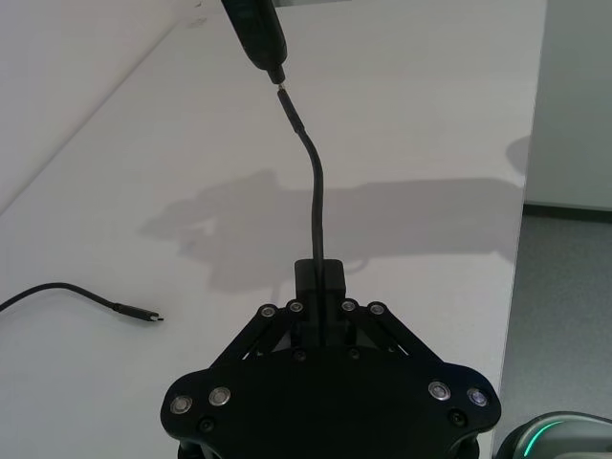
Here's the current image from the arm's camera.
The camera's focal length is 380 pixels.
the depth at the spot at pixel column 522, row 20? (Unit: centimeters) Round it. 47 centimeters
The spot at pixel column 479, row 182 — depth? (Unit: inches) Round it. 13 inches
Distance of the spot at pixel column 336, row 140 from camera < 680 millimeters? Yes
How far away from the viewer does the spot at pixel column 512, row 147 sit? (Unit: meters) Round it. 0.34 meters
